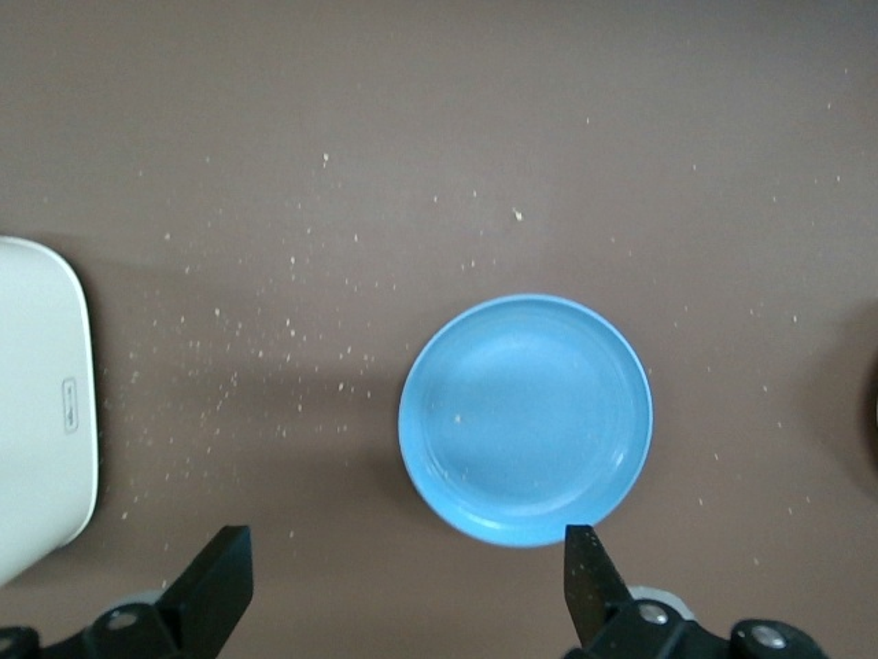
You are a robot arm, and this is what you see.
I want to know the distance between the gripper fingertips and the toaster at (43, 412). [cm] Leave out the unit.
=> 30.2
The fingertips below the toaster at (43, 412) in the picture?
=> yes
